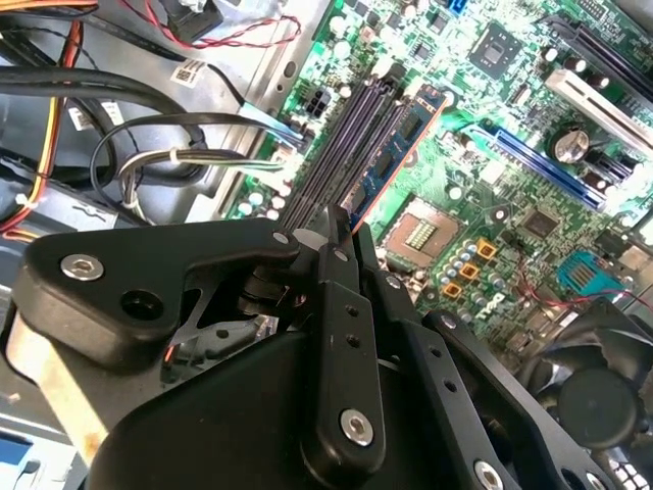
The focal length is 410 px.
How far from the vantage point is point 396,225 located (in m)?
0.265

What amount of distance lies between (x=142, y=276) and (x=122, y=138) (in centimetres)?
20.2

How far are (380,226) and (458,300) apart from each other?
0.089 metres

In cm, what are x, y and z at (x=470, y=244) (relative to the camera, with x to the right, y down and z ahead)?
(9.8, 0.0, 27.0)

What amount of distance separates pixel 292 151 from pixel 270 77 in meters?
0.047

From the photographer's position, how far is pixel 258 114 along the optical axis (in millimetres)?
216

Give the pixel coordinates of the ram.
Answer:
(393, 153)

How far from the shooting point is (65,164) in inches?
9.47

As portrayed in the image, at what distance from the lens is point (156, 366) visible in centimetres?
7.0

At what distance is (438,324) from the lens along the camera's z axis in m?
0.113

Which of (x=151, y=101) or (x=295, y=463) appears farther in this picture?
(x=151, y=101)

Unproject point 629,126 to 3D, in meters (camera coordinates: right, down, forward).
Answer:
(0.173, -0.067, 0.227)

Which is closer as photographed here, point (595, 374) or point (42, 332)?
point (42, 332)

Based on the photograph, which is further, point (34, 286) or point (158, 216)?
point (158, 216)

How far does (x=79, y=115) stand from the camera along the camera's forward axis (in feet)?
0.730

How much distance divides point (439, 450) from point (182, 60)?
0.232m

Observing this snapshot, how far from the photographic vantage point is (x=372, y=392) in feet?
0.230

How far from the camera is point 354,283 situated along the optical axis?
0.111 m
